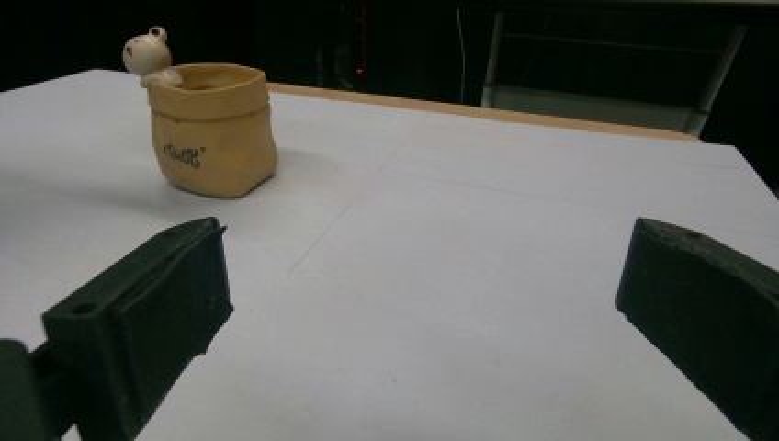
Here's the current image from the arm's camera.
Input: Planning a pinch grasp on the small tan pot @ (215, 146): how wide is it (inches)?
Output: ~3.1 in
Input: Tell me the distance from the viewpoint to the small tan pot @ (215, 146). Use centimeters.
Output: ~25.8 cm
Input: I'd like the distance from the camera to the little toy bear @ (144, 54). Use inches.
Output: ~9.5 in
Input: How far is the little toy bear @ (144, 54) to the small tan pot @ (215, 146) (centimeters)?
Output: ~6.7 cm
